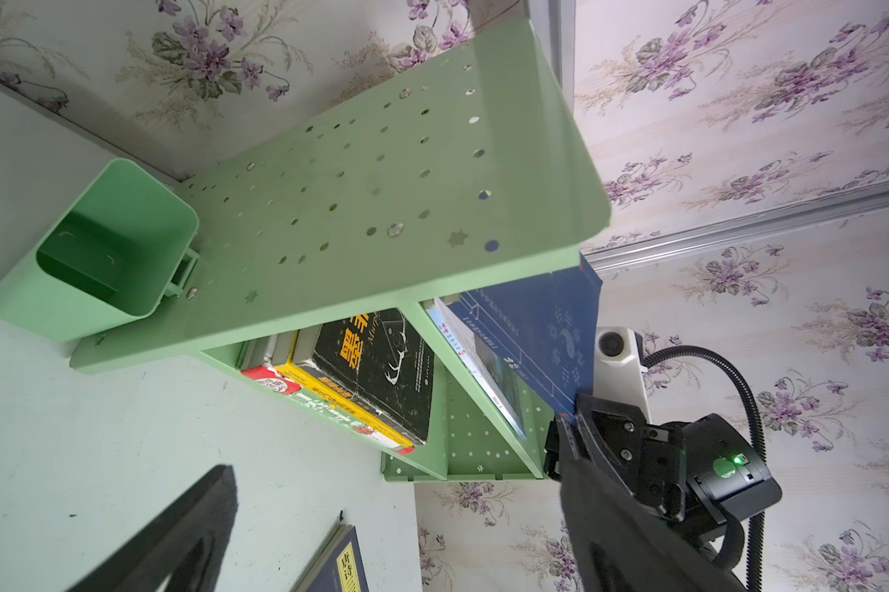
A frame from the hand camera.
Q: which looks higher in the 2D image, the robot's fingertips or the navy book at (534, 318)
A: The navy book at (534, 318)
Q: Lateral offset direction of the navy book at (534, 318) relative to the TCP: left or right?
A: Right
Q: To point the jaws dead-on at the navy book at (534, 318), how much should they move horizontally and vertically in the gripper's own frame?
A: Right: 3.8 inches, down: 1.5 inches
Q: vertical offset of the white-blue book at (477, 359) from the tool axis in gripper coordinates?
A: Down: 1.9 inches
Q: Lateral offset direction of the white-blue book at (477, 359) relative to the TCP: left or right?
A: Right
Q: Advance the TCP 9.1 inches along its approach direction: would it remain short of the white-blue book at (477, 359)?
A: No
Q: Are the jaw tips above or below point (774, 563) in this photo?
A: Above
